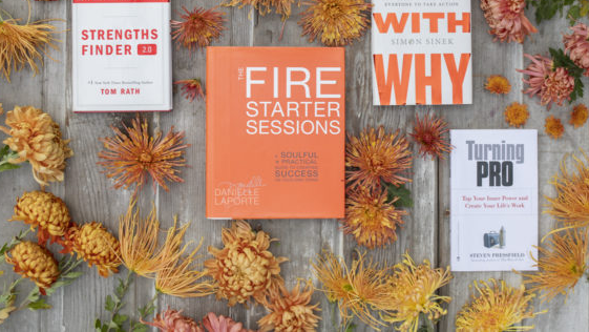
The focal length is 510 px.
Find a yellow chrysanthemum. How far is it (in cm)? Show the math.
Location: (245, 265)
Opposite edges: (232, 224), (257, 302)
Apparent size = √((257 − 232)² + (302 − 224)²) = 82 px
Actual size ≈ 11.0 cm
Distance from the camera = focal length × actual size / apparent size = 510 × 11.0 / 82 = 68.4 cm
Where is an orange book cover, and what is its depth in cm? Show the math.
Location: (275, 133)
Opposite edges: (273, 218), (277, 47)
Apparent size = √((277 − 273)² + (218 − 47)²) = 171 px
Actual size ≈ 23.8 cm
Distance from the camera = focal length × actual size / apparent size = 510 × 23.8 / 171 = 71.0 cm
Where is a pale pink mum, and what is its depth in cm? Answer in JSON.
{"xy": [505, 11], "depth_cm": 70.7}
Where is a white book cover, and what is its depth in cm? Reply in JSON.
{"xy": [421, 27], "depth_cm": 72.0}
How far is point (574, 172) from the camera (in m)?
0.746
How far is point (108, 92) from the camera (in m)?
0.709
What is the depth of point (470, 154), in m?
0.737
